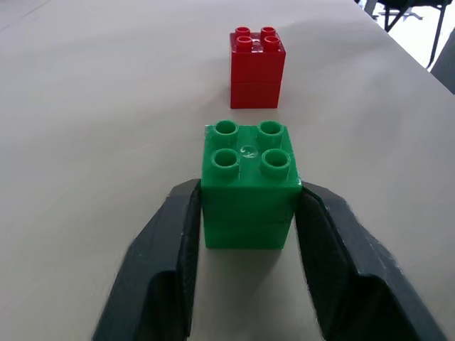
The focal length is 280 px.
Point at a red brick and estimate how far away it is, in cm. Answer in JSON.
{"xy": [256, 67], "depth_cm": 16.7}
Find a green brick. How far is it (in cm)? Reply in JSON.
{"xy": [248, 185], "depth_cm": 8.7}
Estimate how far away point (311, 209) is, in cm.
8.4
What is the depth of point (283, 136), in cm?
10.4
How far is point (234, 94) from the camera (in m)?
0.18
